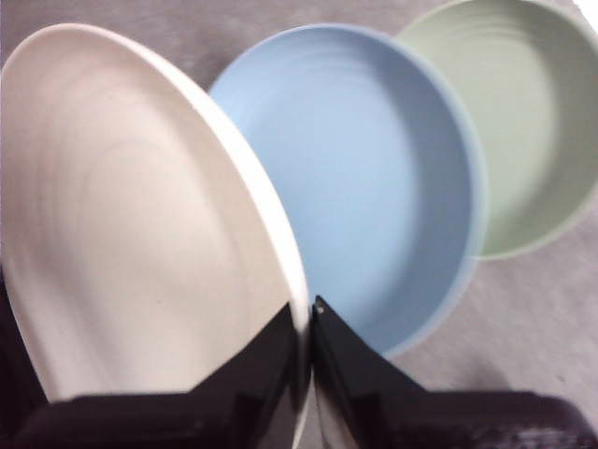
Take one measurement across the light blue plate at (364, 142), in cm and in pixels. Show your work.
Real span: about 17.4 cm
Edge pixels: (300, 28), (442, 314)
Span in the image = sqrt((442 - 300)^2 + (314 - 28)^2) = 319 px
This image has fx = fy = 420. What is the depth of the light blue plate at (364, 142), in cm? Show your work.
Depth = focal length * real span / span in the image = 420 * 17.4 / 319 = 22.9 cm
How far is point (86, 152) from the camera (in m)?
0.175
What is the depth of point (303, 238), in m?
0.285
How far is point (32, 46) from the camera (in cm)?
15.1
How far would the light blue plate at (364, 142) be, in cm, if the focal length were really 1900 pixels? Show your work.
Depth = focal length * real span / span in the image = 1900 * 17.4 / 319 = 103.6 cm
